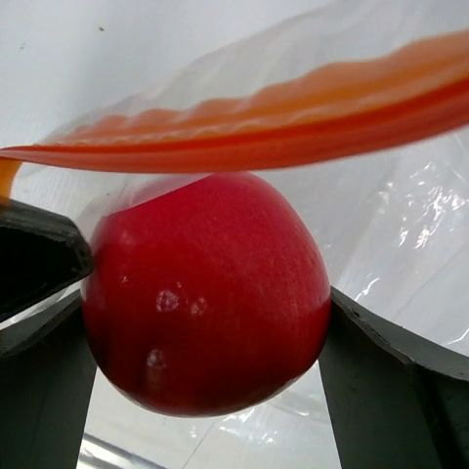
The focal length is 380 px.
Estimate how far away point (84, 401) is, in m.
0.12
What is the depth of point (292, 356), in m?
0.10
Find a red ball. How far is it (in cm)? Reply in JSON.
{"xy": [204, 293], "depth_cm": 9.6}
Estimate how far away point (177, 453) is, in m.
0.32
